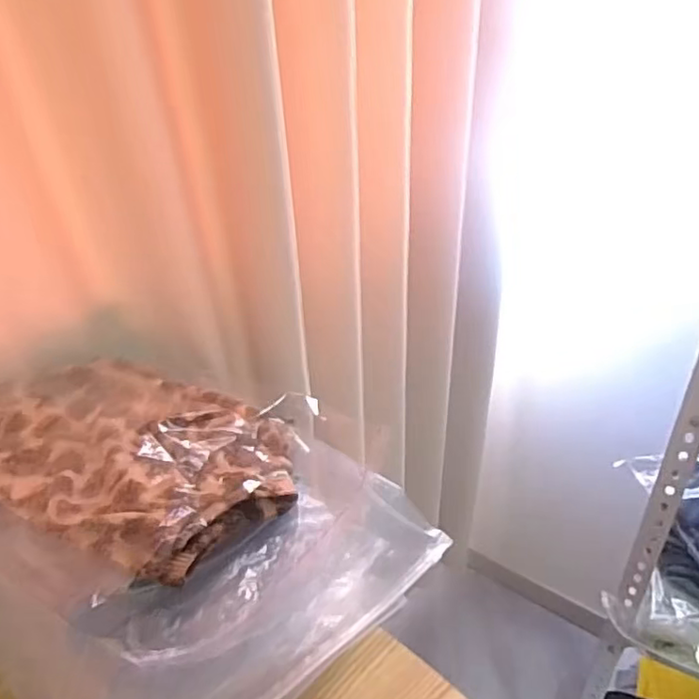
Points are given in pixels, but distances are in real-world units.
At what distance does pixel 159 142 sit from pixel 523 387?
3.256 ft

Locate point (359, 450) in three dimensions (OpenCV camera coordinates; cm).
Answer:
(1.6, 15.9, 95.4)

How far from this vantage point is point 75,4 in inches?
22.55

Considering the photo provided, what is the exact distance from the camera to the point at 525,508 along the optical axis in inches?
56.83

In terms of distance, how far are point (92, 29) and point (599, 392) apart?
3.627 feet

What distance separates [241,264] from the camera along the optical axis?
0.776 m

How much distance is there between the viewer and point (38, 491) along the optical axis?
47.8 cm

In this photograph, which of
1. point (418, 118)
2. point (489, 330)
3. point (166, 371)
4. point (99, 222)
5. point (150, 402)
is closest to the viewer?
point (150, 402)

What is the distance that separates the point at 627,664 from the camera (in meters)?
1.238

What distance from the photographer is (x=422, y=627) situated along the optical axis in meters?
1.591

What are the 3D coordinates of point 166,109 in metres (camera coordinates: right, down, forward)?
(-0.183, -0.236, 0.647)

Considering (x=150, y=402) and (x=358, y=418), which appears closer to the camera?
(x=150, y=402)

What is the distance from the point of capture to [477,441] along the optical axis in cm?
124.6

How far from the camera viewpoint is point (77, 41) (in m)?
0.591

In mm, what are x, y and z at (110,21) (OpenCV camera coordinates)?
(-213, -289, 586)

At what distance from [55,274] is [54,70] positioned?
19.4 cm

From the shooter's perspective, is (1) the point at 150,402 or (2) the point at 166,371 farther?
(2) the point at 166,371

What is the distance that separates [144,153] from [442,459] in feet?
2.559

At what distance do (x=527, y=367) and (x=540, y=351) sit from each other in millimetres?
48

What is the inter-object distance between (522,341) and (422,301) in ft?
1.514

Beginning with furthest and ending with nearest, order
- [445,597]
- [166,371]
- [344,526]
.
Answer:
[445,597], [166,371], [344,526]

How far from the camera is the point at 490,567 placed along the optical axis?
150.4 centimetres

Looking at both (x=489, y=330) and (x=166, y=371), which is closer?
(x=166, y=371)
